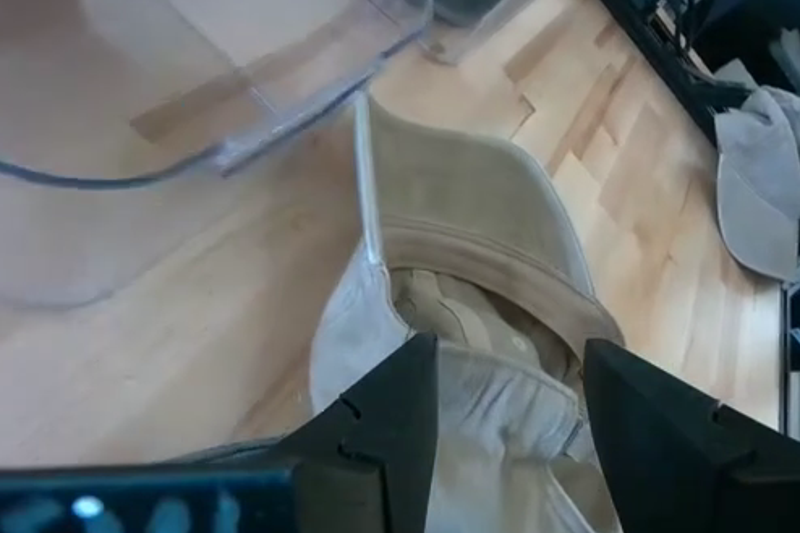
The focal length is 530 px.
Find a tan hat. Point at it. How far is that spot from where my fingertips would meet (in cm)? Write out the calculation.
Where the fingertips would meet: at (519, 361), depth ≈ 11.0 cm
Tan hat: at (774, 133), depth ≈ 59.0 cm
Forward = object depth - fingertip depth = 59.0 - 11.0 = 48.0 cm
Right of the fingertips ≈ 33.5 cm
Down from the fingertips ≈ -17.3 cm
Total distance = √(forward² + right² + down²) = √(48.0² + 33.5² + (-17.3)²) = 61.0 cm
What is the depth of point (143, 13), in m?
0.26
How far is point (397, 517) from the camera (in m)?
0.07
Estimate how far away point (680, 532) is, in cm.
6.9
